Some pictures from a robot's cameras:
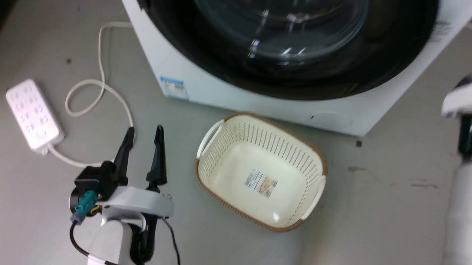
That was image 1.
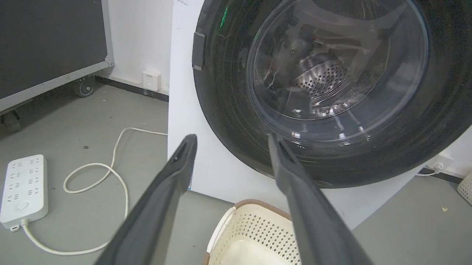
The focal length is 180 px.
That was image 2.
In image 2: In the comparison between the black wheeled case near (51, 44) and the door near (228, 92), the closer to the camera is the door.
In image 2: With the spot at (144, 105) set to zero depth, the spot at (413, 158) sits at -68.7 centimetres.
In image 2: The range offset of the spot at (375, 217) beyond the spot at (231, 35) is 38.0 centimetres.
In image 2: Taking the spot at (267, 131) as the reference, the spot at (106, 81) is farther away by 70.7 centimetres.
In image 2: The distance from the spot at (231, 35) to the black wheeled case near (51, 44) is 81.1 centimetres.
